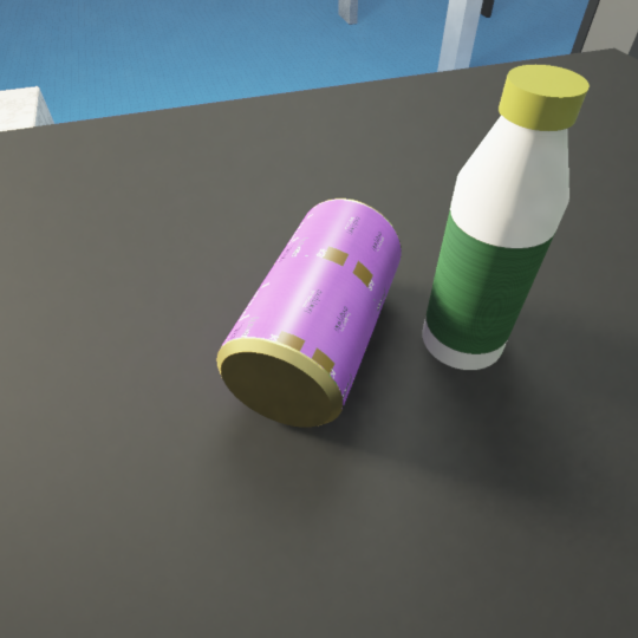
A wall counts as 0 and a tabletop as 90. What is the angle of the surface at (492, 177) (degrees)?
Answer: roughly 21°
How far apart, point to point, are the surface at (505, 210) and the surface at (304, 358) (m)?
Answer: roughly 0.11 m
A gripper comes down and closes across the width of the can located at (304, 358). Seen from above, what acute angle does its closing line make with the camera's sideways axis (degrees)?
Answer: roughly 21°
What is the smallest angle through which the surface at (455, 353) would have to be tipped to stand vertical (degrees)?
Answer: roughly 1°
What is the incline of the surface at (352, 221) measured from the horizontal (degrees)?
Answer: roughly 10°
